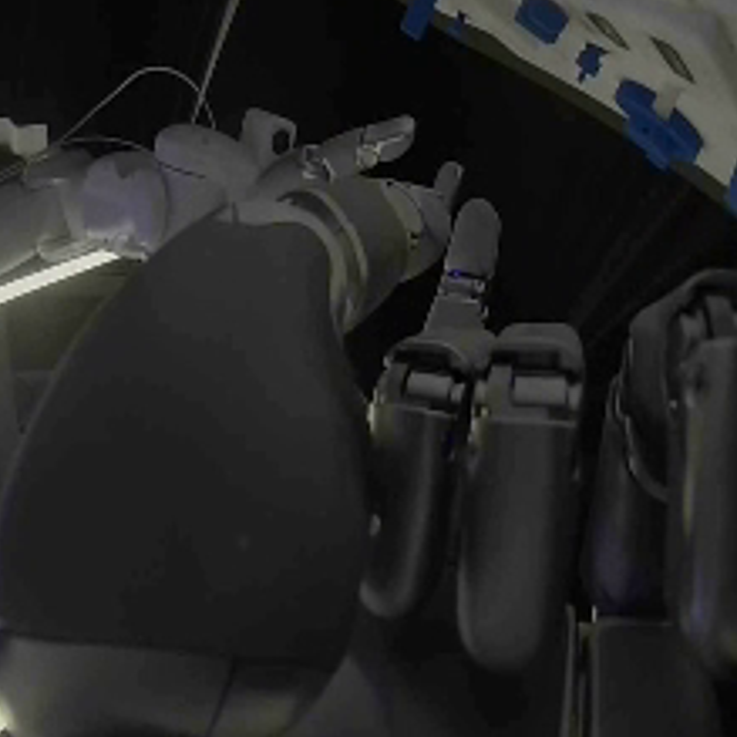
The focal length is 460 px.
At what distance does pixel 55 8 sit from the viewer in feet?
3.075

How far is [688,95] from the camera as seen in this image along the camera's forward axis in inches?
7.14

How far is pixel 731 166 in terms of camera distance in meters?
0.217

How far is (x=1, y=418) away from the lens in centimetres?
179.0

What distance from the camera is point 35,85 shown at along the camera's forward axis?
107.3cm
